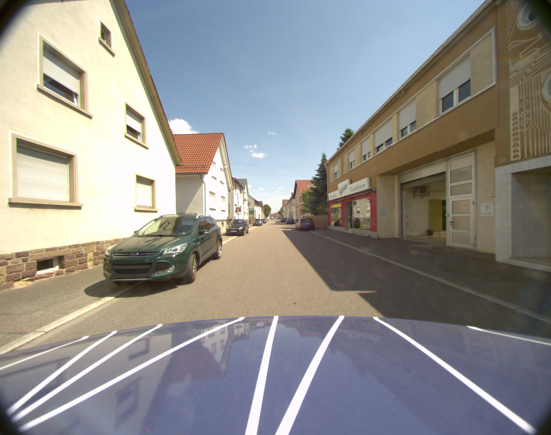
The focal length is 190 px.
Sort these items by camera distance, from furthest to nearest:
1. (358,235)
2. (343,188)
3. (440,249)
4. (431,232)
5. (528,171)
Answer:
(343,188)
(358,235)
(431,232)
(440,249)
(528,171)

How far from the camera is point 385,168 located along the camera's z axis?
11075 mm

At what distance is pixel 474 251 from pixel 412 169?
4679 millimetres

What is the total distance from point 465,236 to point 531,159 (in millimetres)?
3756

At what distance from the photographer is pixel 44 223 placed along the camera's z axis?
4796 mm

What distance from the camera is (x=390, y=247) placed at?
31.0ft

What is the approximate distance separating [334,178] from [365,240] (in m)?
9.93

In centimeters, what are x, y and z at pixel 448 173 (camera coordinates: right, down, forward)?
(740, -200, 833)

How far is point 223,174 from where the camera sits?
2084cm

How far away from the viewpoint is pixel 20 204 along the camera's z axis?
4473mm

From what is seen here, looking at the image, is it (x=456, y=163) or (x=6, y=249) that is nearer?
(x=6, y=249)

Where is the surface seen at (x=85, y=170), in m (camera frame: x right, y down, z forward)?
(-5.75, -1.50, 5.84)

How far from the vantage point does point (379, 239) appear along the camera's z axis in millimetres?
11984

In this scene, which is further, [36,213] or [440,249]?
[440,249]

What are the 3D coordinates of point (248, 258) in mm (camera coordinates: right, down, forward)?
(-1173, 1601, 8012)

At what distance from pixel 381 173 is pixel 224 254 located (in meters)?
9.99

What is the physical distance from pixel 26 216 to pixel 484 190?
13516 mm

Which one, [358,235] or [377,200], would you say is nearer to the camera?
[377,200]

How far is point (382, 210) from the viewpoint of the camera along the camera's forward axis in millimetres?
11943

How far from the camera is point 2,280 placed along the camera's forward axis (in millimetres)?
4019

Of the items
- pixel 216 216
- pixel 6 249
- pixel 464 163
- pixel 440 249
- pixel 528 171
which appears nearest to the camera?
pixel 6 249

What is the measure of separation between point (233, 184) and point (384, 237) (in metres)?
16.8

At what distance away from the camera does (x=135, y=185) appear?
816cm
